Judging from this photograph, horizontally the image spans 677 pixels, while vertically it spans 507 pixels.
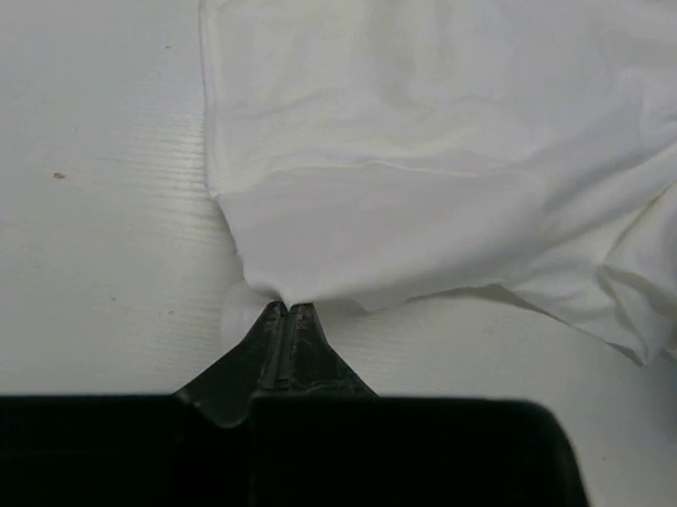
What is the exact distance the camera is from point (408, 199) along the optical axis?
0.269 m

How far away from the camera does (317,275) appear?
0.812ft

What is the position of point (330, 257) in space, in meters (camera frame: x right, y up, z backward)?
(-0.004, -0.002, -0.252)

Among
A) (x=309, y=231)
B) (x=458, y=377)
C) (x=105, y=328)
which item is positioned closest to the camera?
(x=309, y=231)

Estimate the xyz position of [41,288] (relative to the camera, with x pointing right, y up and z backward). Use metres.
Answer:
(-0.170, -0.020, -0.277)

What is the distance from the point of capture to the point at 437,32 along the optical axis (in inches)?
11.93

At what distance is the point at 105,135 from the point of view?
288 mm

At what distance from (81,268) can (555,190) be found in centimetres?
27.0

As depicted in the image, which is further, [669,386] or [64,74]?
[669,386]

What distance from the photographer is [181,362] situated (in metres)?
0.286

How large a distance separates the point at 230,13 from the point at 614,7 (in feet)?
0.798

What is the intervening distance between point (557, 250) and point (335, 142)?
14.4 cm

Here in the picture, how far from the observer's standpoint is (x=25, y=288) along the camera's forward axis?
0.905 ft

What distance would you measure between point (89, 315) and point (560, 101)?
30.6 centimetres

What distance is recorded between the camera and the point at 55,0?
0.950 ft

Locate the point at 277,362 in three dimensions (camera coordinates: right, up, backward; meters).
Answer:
(-0.012, -0.021, -0.094)

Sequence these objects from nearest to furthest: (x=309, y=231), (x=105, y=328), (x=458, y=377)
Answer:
(x=309, y=231), (x=105, y=328), (x=458, y=377)

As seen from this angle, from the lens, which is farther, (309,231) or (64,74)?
(64,74)

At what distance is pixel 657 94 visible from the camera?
1.062 ft

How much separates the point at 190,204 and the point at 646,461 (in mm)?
325

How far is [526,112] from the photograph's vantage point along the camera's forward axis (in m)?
0.303

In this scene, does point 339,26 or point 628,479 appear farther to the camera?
point 628,479

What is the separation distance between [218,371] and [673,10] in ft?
1.263
